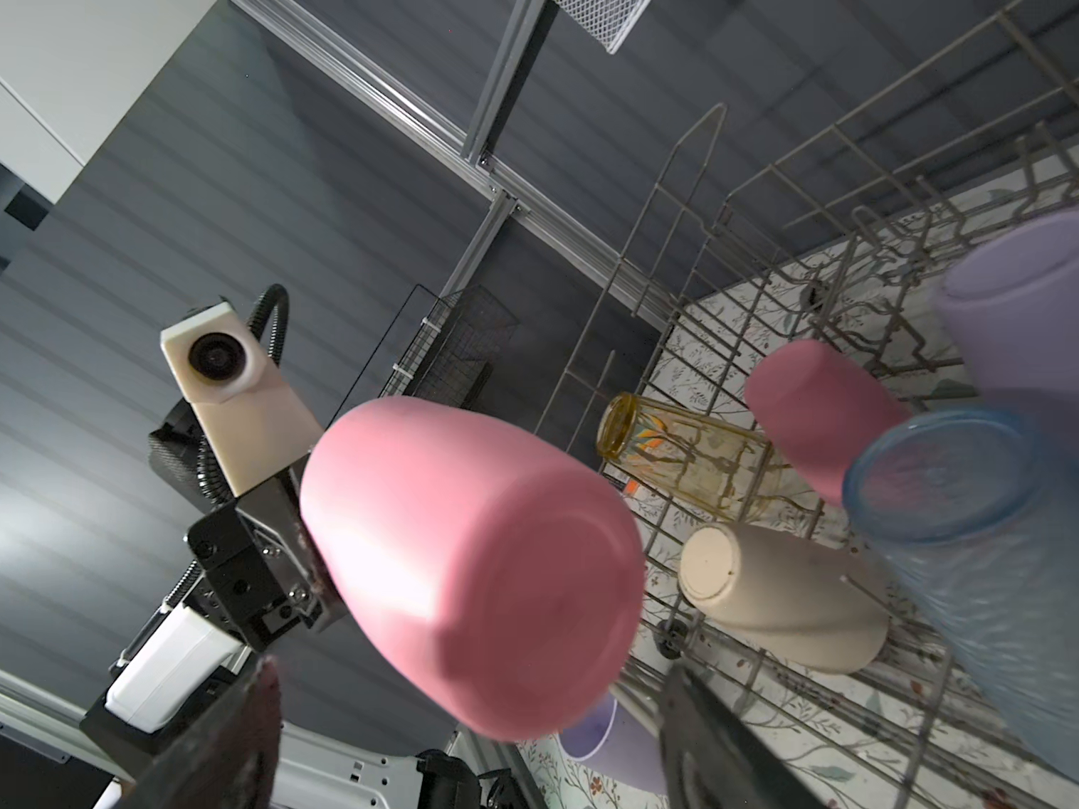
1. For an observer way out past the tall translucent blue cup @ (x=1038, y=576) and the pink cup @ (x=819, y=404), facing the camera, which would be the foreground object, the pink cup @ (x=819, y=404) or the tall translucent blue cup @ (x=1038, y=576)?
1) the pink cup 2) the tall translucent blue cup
1
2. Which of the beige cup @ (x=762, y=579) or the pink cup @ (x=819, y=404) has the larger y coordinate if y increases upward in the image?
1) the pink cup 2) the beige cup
1
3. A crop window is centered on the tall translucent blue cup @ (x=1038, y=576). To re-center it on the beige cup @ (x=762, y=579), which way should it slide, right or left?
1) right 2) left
2
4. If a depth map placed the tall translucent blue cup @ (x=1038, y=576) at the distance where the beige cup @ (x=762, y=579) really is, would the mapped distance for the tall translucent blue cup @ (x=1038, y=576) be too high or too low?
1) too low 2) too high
2
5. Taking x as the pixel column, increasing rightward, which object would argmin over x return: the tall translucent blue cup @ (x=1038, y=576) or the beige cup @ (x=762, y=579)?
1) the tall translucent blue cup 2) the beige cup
2
